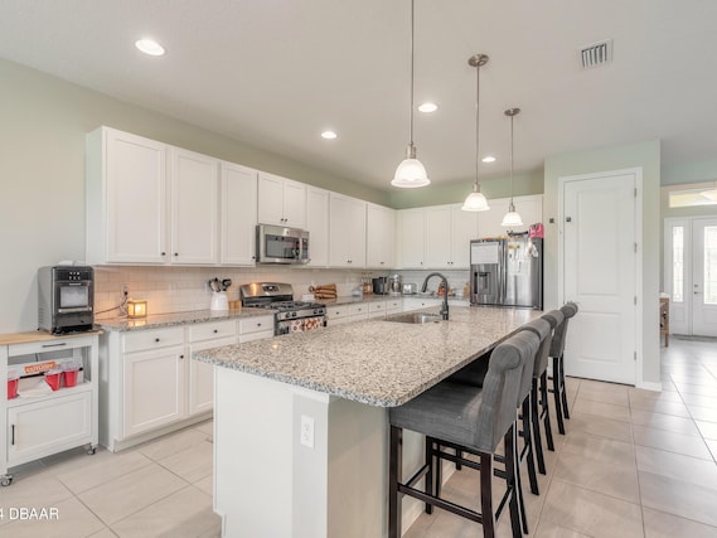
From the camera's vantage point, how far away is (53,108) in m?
2.72

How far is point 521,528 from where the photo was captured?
1.74 meters

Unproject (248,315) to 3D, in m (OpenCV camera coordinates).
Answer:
(-1.00, 0.43, 3.34)

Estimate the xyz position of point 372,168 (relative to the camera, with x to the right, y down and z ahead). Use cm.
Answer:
(19, -137, 498)

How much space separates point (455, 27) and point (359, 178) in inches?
138

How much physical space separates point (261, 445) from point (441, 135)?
3325 millimetres

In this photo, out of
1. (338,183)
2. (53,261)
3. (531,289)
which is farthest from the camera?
(338,183)

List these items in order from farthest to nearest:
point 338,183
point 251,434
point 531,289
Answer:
1. point 338,183
2. point 531,289
3. point 251,434

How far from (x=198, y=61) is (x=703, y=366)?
267 inches

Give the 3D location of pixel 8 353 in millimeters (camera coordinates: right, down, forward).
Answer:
(-2125, 512, 2238)

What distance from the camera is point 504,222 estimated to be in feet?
10.7

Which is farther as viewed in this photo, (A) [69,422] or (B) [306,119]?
(B) [306,119]

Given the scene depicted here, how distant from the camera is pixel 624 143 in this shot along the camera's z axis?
13.0ft

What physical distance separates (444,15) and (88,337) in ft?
9.95

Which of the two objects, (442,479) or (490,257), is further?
(490,257)

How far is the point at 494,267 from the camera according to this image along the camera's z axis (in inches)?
187

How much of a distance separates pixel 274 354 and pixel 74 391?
1829 millimetres

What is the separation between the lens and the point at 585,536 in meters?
1.79

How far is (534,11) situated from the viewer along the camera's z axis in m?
1.97

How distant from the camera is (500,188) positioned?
5427 mm

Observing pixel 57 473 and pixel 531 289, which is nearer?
pixel 57 473

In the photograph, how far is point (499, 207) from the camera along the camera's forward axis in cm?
519

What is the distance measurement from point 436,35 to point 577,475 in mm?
2859
